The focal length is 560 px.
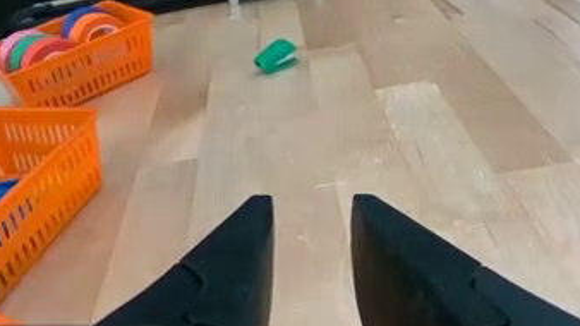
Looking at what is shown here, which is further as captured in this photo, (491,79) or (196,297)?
(491,79)

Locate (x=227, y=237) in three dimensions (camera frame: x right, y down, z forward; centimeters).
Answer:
(-1.0, 1.1, 8.4)

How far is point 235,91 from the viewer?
491 mm

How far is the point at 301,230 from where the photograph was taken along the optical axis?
0.330 metres

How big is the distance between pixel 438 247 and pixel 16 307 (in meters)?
0.298

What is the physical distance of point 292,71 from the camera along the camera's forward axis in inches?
19.89

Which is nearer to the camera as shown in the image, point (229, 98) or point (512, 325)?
point (512, 325)

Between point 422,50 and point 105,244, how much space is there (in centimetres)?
31.8

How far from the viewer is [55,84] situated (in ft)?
1.615

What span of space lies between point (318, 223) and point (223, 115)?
0.162m

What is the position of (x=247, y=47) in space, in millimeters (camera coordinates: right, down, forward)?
(-44, -121, 569)

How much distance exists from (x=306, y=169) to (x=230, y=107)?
0.393 feet

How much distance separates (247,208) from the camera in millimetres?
97

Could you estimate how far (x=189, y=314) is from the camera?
6.1cm

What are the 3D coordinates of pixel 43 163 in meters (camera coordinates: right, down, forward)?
(-0.149, 0.001, 0.327)

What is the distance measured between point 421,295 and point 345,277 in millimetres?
229

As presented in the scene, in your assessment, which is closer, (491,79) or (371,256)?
(371,256)

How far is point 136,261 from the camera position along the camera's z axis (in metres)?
0.330

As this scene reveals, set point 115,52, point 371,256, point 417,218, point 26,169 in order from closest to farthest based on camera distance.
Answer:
point 371,256 < point 417,218 < point 26,169 < point 115,52

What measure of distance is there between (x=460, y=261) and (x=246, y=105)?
0.398 meters

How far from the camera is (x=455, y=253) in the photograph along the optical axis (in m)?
0.082

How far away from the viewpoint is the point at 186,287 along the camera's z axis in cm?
6.8

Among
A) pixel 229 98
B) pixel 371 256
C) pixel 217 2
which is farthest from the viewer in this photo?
pixel 217 2
